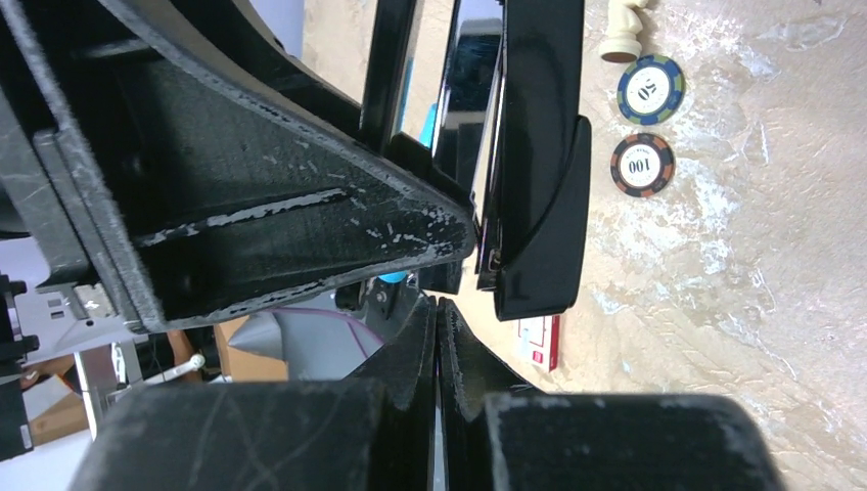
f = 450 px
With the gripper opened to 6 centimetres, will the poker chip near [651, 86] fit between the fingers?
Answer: Yes.
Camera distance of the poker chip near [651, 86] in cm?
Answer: 26.2 centimetres.
